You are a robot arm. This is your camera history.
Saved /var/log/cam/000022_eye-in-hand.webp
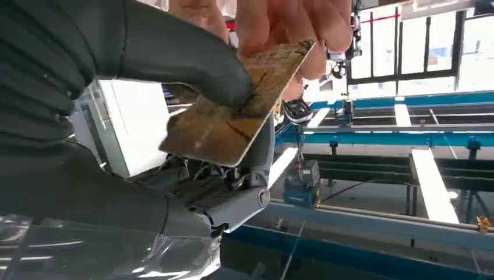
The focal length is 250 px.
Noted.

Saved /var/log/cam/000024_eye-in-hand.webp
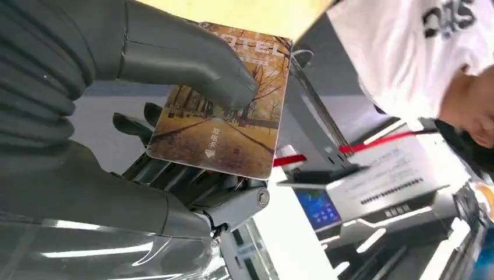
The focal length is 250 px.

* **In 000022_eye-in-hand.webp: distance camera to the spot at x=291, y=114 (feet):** 6.9
